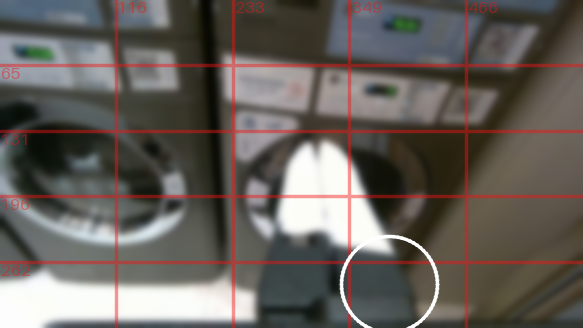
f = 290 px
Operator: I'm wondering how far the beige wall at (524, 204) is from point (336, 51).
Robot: That's roughly 76.3 cm.
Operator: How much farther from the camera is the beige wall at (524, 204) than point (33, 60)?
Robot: That's about 29.0 cm.
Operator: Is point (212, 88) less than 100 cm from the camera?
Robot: Yes.
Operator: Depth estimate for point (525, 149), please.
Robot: 75.3 cm from the camera.
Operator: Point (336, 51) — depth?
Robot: About 58.1 cm.
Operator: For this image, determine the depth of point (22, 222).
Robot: 92.3 cm or so.
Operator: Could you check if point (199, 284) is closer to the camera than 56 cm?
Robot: No.
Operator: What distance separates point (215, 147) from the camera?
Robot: 83.1 cm.
